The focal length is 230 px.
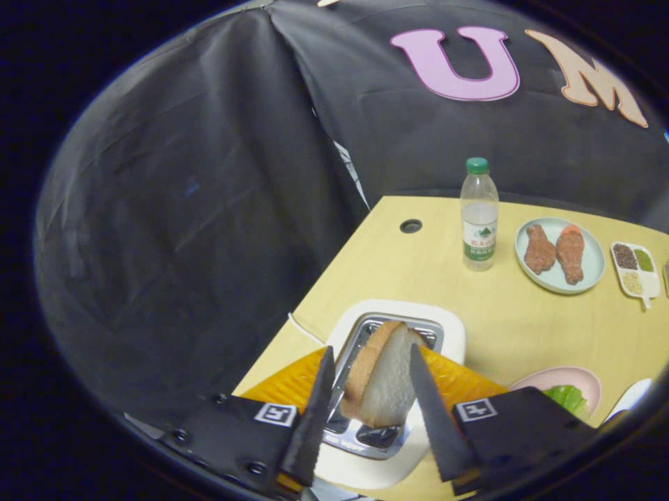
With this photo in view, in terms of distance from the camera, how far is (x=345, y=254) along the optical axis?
54.2cm

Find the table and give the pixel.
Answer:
(424, 278)

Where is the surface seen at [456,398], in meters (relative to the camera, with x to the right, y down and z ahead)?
(0.047, 0.071, 0.065)

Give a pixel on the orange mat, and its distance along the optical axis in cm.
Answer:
(458,378), 8.0 cm

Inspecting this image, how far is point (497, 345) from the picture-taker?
23.9 centimetres

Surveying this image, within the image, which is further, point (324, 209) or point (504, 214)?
point (324, 209)

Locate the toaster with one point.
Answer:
(446, 327)

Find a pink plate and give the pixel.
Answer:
[566, 378]

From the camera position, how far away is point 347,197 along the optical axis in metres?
0.75

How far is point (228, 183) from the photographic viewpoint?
19.82 inches

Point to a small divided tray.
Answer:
[635, 270]

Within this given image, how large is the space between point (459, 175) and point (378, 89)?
37.1 centimetres

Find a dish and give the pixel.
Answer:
(587, 275)

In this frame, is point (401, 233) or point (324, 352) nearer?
point (324, 352)

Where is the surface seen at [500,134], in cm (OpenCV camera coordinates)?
(39.4, -34.7, 38.6)

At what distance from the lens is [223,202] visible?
0.51 metres

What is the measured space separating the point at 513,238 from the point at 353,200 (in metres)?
0.52

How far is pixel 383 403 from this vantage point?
0.11 metres

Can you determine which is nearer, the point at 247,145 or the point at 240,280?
the point at 247,145

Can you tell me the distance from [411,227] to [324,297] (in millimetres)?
282

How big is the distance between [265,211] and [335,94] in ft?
1.49

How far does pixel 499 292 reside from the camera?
0.30 m

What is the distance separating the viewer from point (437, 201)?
0.58 meters
